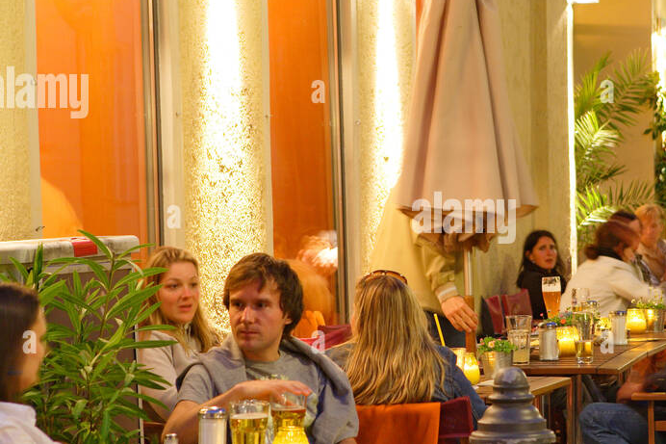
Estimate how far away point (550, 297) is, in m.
8.65
